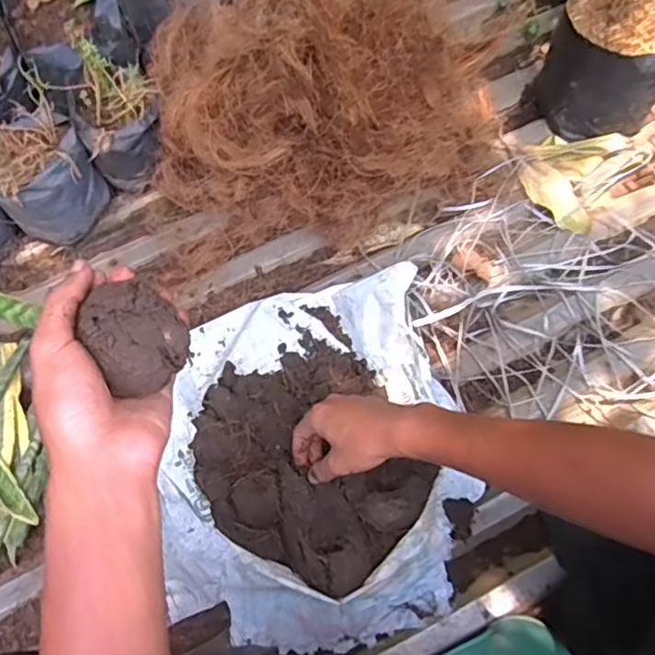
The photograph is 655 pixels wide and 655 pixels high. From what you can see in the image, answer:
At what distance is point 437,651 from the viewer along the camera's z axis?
2.177 ft

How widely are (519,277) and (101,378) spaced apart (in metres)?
0.599

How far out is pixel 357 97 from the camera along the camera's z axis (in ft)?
2.160

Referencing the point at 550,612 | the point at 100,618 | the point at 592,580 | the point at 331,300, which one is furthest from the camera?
the point at 331,300

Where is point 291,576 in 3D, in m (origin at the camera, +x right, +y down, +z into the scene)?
(-0.037, 0.253, 0.629)

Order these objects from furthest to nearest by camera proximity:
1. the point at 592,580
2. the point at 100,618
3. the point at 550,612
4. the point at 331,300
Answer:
1. the point at 331,300
2. the point at 550,612
3. the point at 592,580
4. the point at 100,618

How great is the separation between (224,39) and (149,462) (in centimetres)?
53.0

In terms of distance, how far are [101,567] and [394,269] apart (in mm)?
496

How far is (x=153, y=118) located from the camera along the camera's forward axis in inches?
29.44

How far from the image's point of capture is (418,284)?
781 millimetres

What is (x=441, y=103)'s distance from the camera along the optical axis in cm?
76.0

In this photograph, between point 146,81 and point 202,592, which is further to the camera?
point 146,81

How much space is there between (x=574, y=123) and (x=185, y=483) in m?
0.673

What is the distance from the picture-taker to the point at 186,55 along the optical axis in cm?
77.0

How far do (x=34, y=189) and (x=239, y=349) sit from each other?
31.4 cm

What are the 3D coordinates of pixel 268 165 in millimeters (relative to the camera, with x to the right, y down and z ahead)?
(-71, -194, 733)

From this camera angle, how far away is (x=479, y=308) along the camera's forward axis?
777 mm

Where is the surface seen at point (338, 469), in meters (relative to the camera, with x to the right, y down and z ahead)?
(0.010, 0.129, 0.560)

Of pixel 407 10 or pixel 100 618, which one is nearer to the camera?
pixel 100 618

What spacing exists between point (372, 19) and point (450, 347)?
39.3 cm

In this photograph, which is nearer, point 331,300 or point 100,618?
point 100,618

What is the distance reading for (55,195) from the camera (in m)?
0.739

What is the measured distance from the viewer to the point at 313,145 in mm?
729
